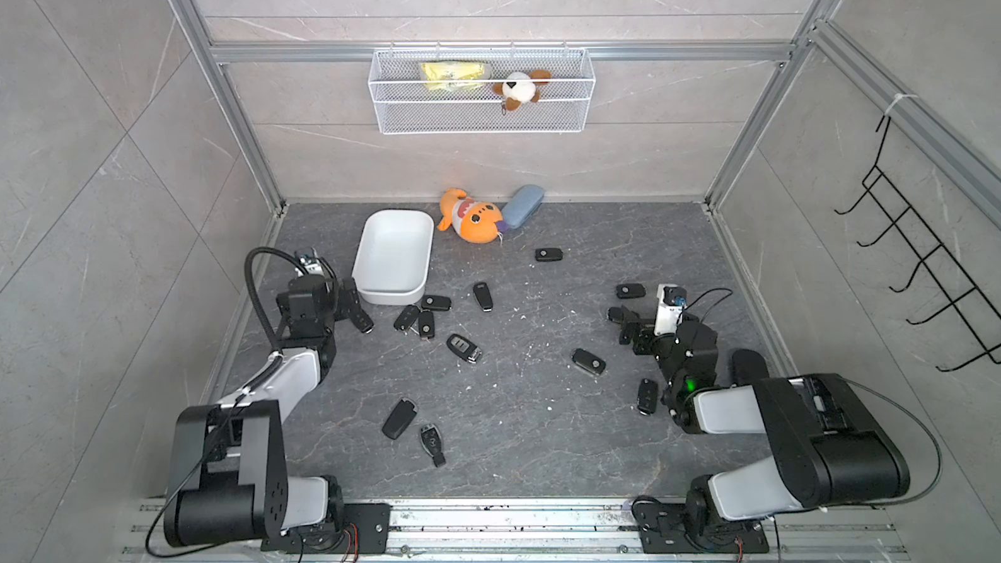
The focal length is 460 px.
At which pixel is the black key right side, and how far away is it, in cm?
(629, 290), 104.5 cm
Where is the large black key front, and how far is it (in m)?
(401, 417), 0.867 m
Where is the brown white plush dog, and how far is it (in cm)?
(519, 87), 87.3 cm
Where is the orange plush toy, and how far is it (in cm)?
(473, 220), 107.4 cm
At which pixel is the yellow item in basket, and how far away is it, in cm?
(437, 75), 85.9 cm
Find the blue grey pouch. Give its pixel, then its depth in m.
(525, 202), 1.195 m
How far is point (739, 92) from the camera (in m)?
1.04
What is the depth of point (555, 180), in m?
1.24
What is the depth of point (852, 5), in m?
0.83
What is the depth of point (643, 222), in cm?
119.1
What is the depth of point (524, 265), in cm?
110.5
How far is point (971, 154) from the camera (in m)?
0.62
